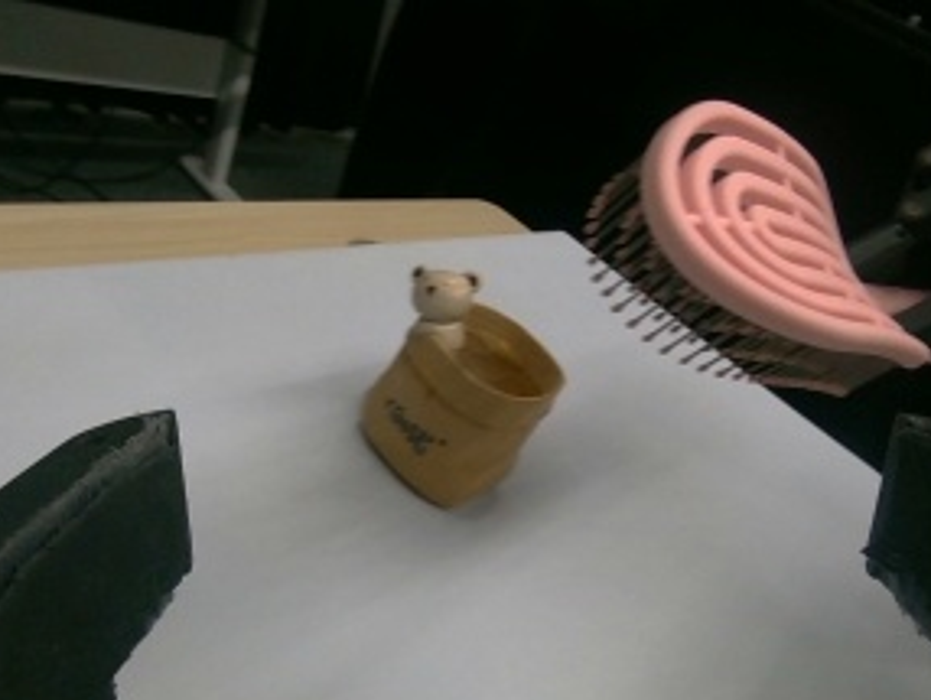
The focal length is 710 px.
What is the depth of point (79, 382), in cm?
32.2
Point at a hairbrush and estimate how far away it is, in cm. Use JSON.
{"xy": [753, 252], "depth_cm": 17.6}
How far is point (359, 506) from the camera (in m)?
0.34
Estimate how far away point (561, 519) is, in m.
0.39
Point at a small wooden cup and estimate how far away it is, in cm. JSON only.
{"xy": [463, 402], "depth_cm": 32.0}
